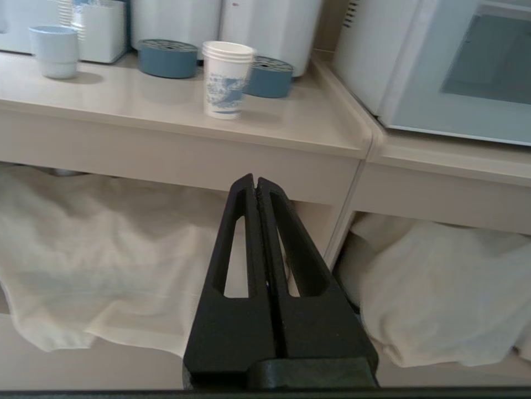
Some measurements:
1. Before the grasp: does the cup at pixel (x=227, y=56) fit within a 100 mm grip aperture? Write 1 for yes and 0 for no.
1
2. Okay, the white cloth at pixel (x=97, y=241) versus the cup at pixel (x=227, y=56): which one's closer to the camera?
The cup
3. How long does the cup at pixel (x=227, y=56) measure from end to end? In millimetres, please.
113 mm
